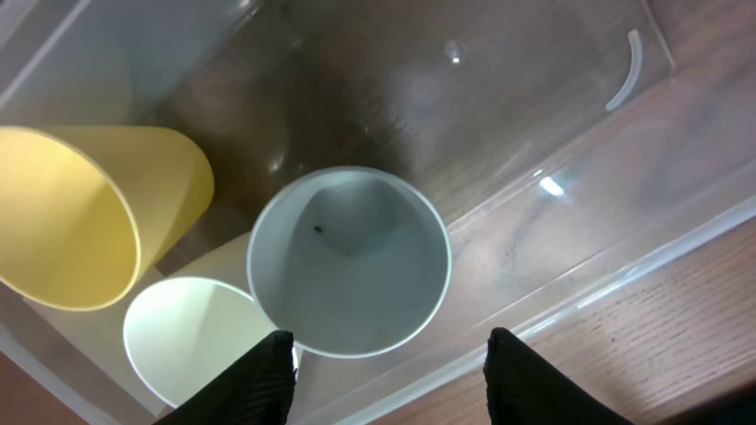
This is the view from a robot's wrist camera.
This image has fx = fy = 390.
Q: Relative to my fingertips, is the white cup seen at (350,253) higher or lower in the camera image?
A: higher
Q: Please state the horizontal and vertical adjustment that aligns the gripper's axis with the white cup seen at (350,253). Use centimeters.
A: 1.8 centimeters left / 5.0 centimeters down
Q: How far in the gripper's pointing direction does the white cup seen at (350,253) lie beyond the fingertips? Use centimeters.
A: about 12.5 centimeters
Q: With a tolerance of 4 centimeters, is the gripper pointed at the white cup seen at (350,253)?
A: no
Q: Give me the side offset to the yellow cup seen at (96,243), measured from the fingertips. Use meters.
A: 0.129 meters left
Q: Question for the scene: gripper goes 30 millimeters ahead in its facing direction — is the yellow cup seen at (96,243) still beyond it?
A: yes
